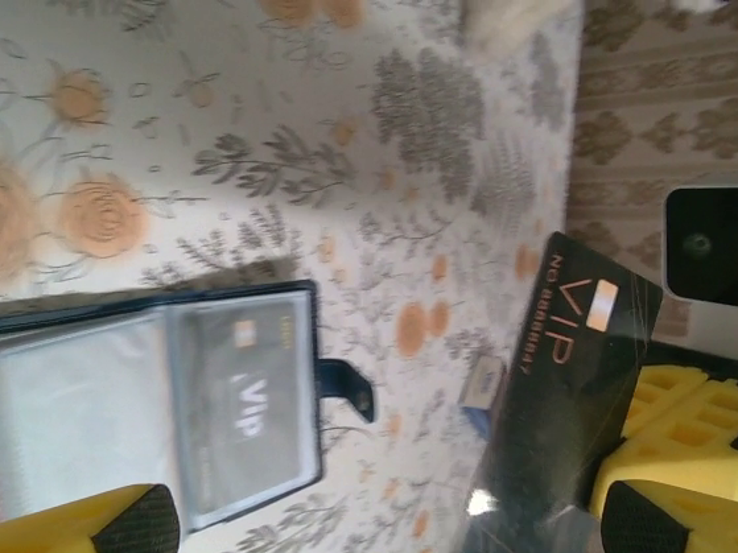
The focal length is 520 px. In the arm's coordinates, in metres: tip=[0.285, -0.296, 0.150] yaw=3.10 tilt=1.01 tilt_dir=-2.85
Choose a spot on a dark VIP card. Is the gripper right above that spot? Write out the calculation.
Dark VIP card: at (250, 396)
Going straight down, the gripper lands at: (61, 393)
Offset right in the picture ≈ 0.074 m
Offset up in the picture ≈ -0.021 m
Picture right, in the arm's axes = (cos(yaw), sin(yaw)) = (cos(3.10), sin(3.10)) = (-0.999, 0.042)
Picture up, in the arm's axes = (-sin(yaw), cos(yaw)) = (-0.042, -0.999)
Move = offset right × picture right + offset up × picture up = 0.074 × (-0.999, 0.042) + (-0.021) × (-0.042, -0.999) = (-0.073, 0.024) m
New position = tip + move = (0.285, -0.296) + (-0.073, 0.024) = (0.212, -0.272) m
Length of the move = √((-0.073)² + 0.024²) = 0.077 m
Lined up (within 0.02 m)? 0.077 ≥ 0.02, so no
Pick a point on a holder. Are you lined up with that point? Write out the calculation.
Holder: at (483, 390)
Going straight down, the gripper lands at: (61, 393)
Offset right in the picture ≈ 0.327 m
Offset up in the picture ≈ -0.087 m
Picture right, in the arm's axes = (cos(yaw), sin(yaw)) = (cos(3.10), sin(3.10)) = (-0.999, 0.042)
Picture up, in the arm's axes = (-sin(yaw), cos(yaw)) = (-0.042, -0.999)
Move = offset right × picture right + offset up × picture up = 0.327 × (-0.999, 0.042) + (-0.087) × (-0.042, -0.999) = (-0.323, 0.101) m
New position = tip + move = (0.285, -0.296) + (-0.323, 0.101) = (-0.038, -0.195) m
Length of the move = √((-0.323)² + 0.101²) = 0.338 m
Lined up (within 0.02 m)? 0.338 ≥ 0.02, so no
